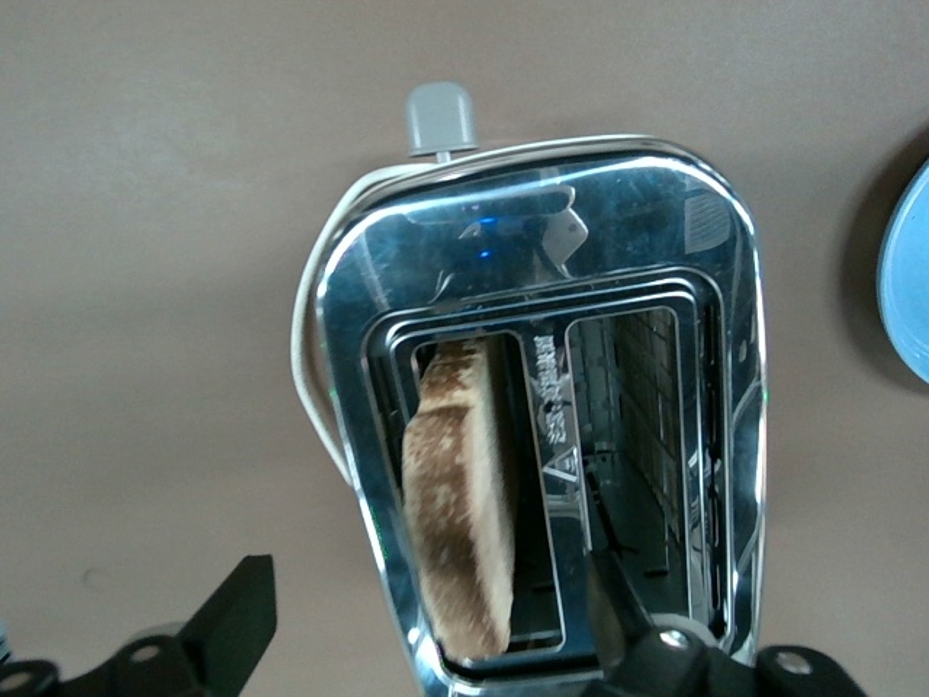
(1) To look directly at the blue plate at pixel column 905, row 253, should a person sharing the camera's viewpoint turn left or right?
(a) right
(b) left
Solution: (a) right
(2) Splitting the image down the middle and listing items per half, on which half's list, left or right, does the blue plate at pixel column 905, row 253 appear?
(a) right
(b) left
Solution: (a) right
